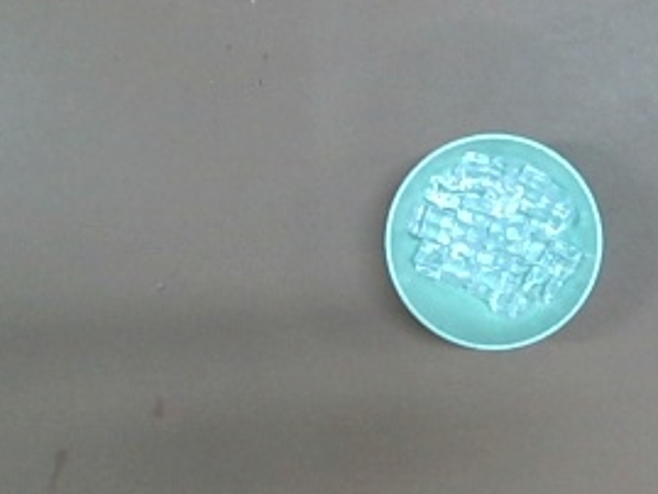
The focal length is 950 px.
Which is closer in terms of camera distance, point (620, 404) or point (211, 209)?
point (620, 404)

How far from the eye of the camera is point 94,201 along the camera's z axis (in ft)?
2.235

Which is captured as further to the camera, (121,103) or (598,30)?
(121,103)

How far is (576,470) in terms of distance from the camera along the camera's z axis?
63.6cm

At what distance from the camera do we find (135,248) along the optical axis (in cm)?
67.9

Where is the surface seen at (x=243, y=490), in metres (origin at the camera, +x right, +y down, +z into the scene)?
(-0.057, 0.170, 0.681)

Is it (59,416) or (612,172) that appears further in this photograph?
(59,416)

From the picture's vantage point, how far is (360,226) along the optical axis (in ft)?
2.125

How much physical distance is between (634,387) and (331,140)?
0.871ft

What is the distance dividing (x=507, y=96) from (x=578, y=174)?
82 millimetres

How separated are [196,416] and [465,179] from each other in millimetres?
252

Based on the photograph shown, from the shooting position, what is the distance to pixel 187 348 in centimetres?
67.9

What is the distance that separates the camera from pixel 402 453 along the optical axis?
2.158 feet

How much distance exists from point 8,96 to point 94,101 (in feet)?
0.192

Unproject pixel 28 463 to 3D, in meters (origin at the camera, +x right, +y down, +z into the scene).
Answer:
(-0.206, 0.151, 0.709)

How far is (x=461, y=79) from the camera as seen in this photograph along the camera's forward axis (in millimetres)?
626

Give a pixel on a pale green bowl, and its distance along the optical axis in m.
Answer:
(490, 243), 0.607 m

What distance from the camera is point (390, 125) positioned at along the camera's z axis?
0.638 metres
